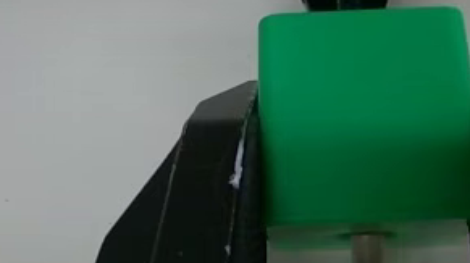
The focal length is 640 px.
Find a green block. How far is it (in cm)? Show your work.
Position in the image: (370, 112)
Endpoints: (362, 9), (377, 231)
Span in the image = sqrt((377 - 362)**2 + (231 - 9)**2) = 223 px
Actual span ~ 2.8 cm
Depth = focal length * actual span / span in the image = 640 * 2.8 / 223 = 8.0 cm
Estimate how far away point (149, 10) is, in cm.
11.0
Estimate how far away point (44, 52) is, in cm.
10.8
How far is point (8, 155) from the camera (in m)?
0.10
